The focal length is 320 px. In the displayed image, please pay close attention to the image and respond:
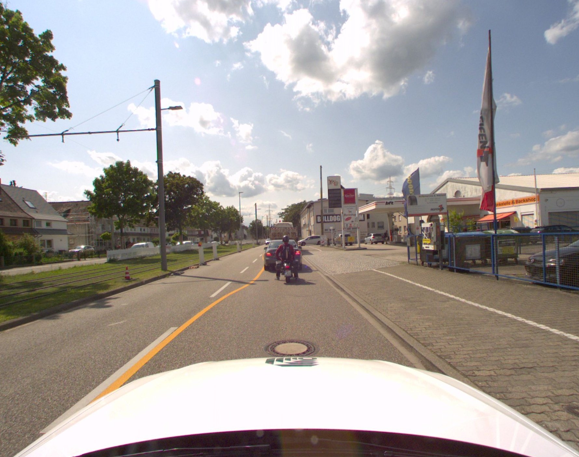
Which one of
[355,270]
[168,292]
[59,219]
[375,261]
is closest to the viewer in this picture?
[168,292]

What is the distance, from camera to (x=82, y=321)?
645 cm

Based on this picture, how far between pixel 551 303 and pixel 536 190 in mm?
28278

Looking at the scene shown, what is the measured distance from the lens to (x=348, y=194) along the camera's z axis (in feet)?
106

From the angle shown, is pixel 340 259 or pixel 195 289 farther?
pixel 340 259

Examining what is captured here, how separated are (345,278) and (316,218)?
4566 centimetres

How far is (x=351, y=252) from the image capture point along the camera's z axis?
26044 mm

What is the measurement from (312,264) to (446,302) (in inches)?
468

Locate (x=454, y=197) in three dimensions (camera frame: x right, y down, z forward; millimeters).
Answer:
(21368, -3902, 41367)

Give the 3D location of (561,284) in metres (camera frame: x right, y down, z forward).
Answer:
(6.66, 1.37, 7.76)

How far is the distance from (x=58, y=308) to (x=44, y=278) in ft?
37.7

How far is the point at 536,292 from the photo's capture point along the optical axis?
265 inches

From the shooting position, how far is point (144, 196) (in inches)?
1201

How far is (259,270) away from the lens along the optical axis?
15.4 m

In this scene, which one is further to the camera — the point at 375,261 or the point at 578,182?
the point at 578,182

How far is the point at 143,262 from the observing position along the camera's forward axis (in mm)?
26815

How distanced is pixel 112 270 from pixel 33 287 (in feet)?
23.2

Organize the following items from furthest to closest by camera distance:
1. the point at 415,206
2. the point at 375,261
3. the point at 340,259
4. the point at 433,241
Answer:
the point at 340,259
the point at 375,261
the point at 415,206
the point at 433,241

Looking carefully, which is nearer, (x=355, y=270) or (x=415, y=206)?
(x=355, y=270)

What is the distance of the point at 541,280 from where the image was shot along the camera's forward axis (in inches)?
285

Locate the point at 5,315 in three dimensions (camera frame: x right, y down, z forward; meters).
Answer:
(-6.45, 1.94, 7.04)

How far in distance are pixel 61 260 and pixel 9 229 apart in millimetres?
11821

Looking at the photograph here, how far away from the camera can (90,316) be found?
22.3 feet
